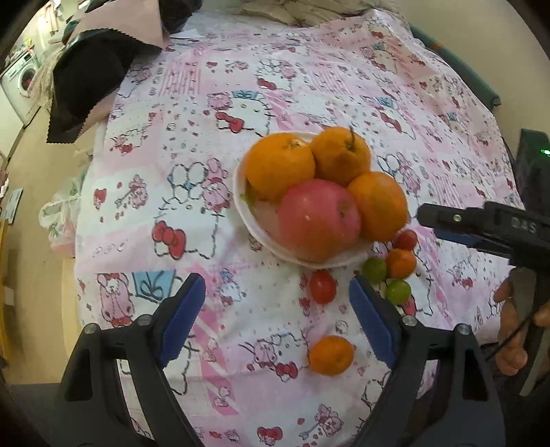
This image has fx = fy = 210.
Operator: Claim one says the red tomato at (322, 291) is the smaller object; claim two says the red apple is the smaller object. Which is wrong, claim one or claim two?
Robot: Claim two
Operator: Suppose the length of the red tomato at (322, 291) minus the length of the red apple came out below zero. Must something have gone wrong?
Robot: No
